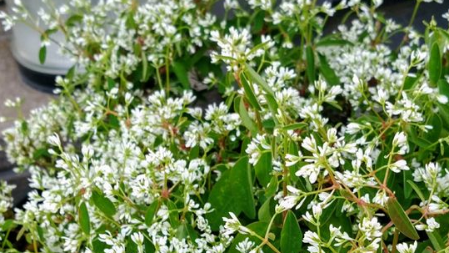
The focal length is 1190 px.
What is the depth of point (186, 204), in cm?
76.0
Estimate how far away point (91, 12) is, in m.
0.953
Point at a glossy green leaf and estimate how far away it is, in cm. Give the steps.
Pixel: (231, 194)
Opposite edges: (217, 228), (246, 158)
Size in the image = √((246 − 217)² + (228 − 158)²) = 76 px
True size ≈ 4.8 cm
Depth = focal length × true size ÷ size in the image = 1190 × 4.8 ÷ 76 = 75.2 cm
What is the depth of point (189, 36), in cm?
93.3
